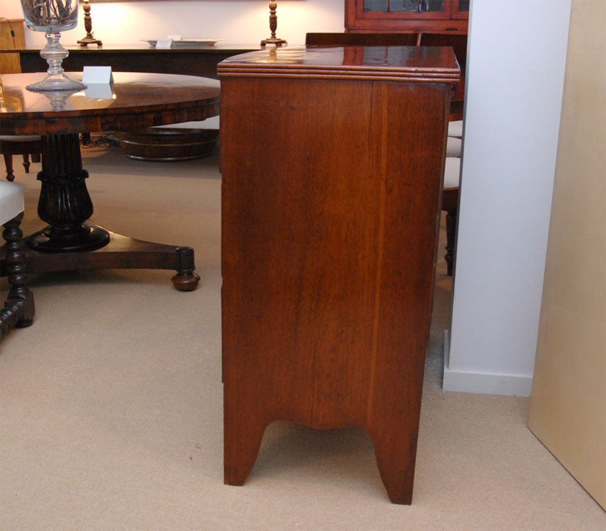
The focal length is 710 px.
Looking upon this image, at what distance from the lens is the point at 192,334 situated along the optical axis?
2455 mm

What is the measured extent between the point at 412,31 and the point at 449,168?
3.01 metres

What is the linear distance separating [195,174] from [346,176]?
3.62 metres

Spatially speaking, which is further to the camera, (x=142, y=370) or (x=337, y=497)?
(x=142, y=370)

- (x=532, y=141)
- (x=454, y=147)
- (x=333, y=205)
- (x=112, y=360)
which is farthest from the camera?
(x=454, y=147)

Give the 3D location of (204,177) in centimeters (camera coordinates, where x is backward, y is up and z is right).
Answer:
(-479, 60, -67)

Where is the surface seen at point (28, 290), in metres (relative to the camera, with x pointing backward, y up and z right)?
(-2.48, -0.09, -0.96)

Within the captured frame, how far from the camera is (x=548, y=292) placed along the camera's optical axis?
5.96 ft

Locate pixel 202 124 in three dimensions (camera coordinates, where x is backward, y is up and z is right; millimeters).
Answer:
(-5262, 1051, -748)

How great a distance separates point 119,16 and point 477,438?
5169 millimetres

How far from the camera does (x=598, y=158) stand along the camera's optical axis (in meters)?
1.56

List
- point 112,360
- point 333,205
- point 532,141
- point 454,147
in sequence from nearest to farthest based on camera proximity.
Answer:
point 333,205, point 532,141, point 112,360, point 454,147

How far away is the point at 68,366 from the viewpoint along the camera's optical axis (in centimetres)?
221

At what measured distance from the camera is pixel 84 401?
2008mm

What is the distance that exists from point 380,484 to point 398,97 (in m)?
0.91

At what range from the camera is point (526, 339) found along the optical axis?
204 centimetres

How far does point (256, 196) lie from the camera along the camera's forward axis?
1417 millimetres

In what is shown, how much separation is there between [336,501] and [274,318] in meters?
0.46

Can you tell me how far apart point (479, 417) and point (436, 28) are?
12.8 feet

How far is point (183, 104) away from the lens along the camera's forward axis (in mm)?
2410

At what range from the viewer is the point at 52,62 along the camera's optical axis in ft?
9.23

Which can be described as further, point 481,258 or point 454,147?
point 454,147

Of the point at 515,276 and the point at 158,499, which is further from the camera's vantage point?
the point at 515,276
